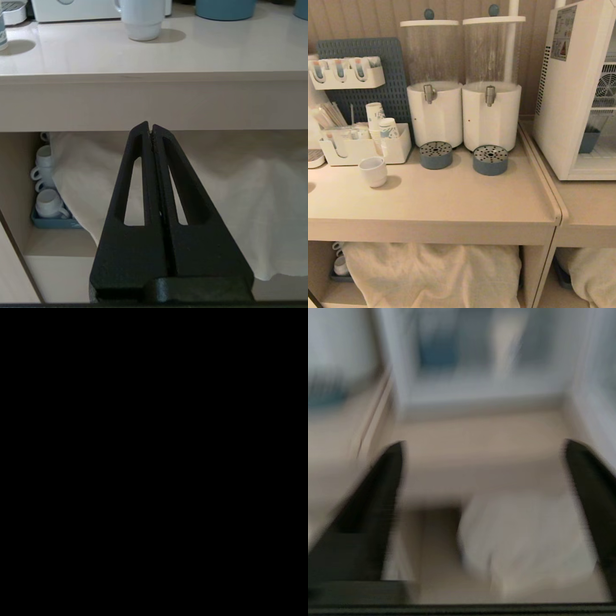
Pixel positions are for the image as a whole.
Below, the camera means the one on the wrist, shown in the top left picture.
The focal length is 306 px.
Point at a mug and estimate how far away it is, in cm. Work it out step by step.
Location: (142, 11)
Edges: (119, 12), (163, 12)
Apparent size = 163 - 119 = 44 px
Real size ≈ 7.3 cm
Distance = focal length * real size / apparent size = 306 * 7.3 / 44 = 50.8 cm
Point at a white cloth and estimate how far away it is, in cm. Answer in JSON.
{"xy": [245, 190], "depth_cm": 70.5}
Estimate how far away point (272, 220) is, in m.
0.714
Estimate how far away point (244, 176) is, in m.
0.701
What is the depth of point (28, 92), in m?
0.467
